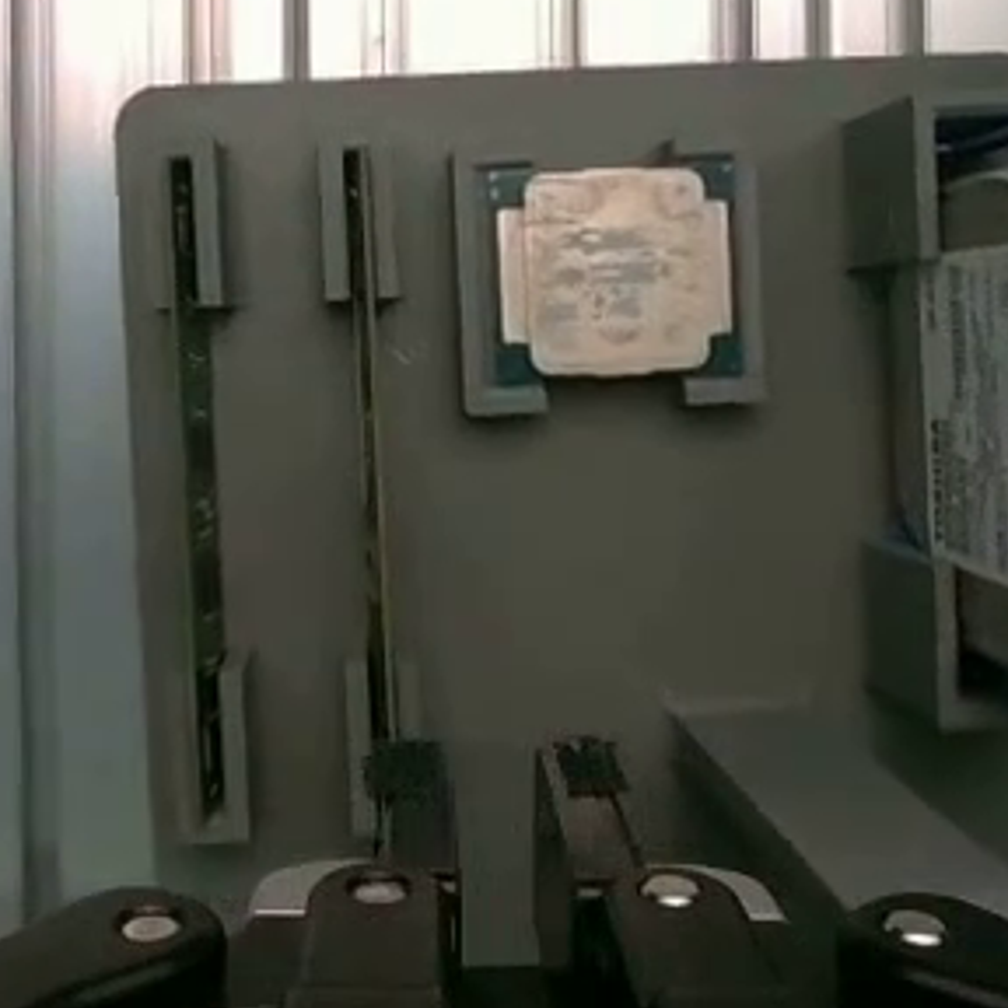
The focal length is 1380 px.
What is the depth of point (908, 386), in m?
0.29
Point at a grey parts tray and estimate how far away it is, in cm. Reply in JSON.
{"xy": [512, 362], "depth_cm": 29.3}
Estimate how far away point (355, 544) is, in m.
0.30
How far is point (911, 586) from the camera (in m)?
0.28
